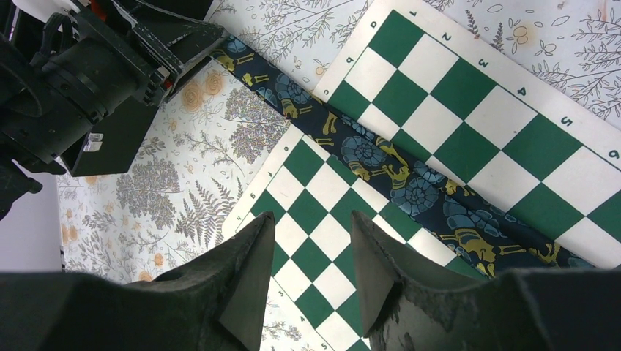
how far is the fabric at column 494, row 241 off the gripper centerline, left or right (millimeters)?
For the fabric at column 494, row 241: 143 millimeters right.
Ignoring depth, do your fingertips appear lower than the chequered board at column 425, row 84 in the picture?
Yes.
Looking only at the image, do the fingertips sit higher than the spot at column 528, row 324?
Yes.
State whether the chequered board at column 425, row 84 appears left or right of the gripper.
Right for the chequered board at column 425, row 84.
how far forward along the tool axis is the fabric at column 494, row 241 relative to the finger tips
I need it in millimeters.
Something like 39 millimeters.
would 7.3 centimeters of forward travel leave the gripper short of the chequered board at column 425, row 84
Yes.
